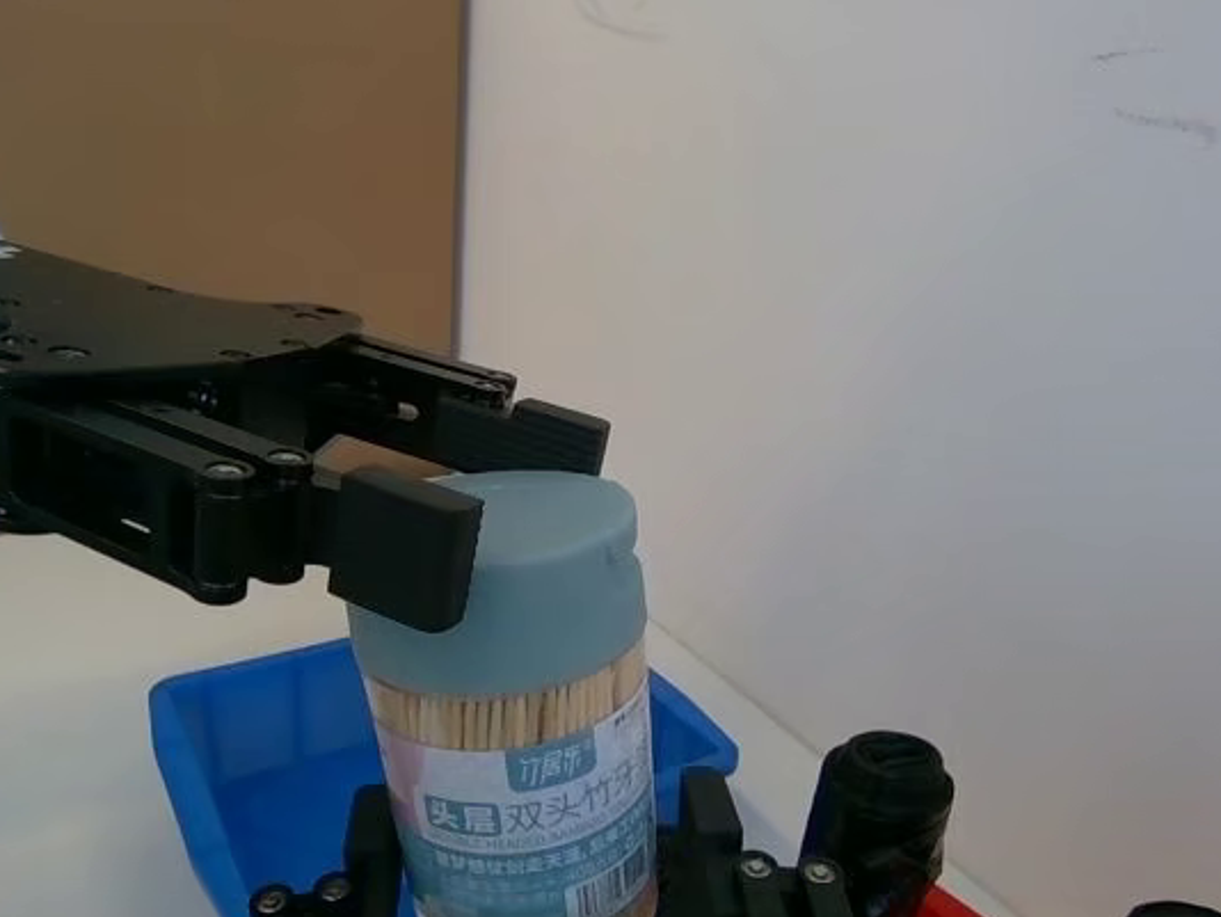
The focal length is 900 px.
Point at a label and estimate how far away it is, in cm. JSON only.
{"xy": [527, 842], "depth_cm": 13.3}
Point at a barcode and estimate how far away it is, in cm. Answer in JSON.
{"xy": [593, 899], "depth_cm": 14.0}
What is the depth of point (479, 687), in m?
0.125
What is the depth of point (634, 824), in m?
0.142
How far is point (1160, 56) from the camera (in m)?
0.327
